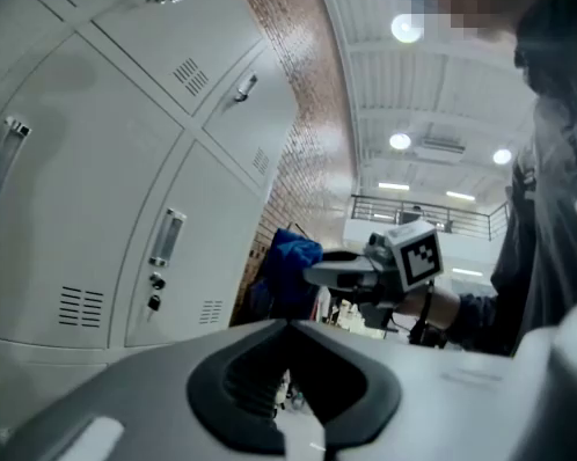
What's the straight distance from the blue cloth at column 289, row 270 over to point column 260, row 258?
A. 53.9 cm B. 101.0 cm
B

How far does the blue cloth at column 289, row 270 lie from the point of view of this shot?
A. 22.1 cm B. 11.4 cm
A

What's the straight distance from point column 431, row 231 over to point column 375, row 137?
A. 231.9 cm B. 113.6 cm C. 473.3 cm
C

For this image, is point column 375, row 261 less than 9 cm away from the camera?
A. No B. Yes
A

So how far away from us is point column 223, row 286 in this picture?
A. 91.7 cm B. 42.7 cm
B

what depth is point column 375, row 137 at
A. 189.9 cm B. 381.0 cm
B

